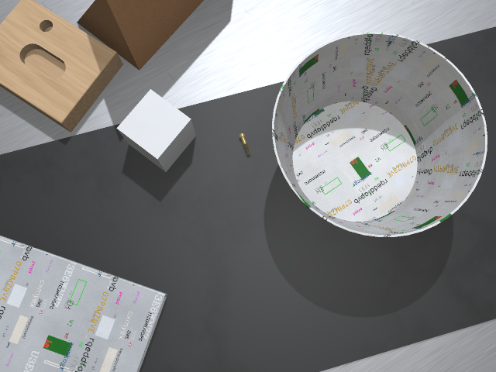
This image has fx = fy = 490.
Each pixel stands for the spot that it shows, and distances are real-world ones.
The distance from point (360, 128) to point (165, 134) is 6.0 in.
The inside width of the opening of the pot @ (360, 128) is 5.3 in.
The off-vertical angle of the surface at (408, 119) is 18 degrees.
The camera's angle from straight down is 13 degrees.
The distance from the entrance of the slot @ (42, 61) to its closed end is 0.3 in.
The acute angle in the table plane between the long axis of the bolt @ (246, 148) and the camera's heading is 22 degrees.
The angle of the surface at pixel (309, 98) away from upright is 17 degrees.
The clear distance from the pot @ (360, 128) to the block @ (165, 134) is 2.5 in.
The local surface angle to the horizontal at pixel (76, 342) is 0 degrees.
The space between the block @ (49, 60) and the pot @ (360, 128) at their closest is 5.6 in.
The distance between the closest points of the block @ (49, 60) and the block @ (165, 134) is 1.8 in.
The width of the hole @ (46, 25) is 0.4 in.
